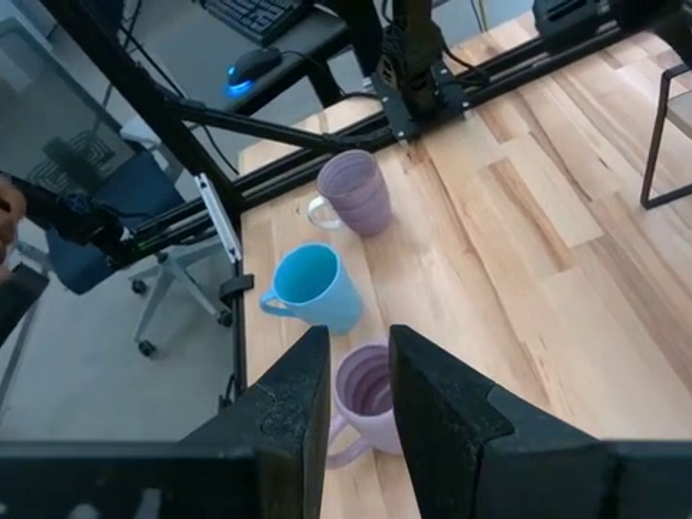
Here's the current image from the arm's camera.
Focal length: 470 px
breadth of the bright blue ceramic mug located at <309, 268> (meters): 0.111
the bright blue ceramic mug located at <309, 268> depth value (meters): 0.591
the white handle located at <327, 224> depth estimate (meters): 0.679
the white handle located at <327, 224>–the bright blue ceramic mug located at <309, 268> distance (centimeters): 11.2
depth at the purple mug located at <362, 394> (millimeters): 488
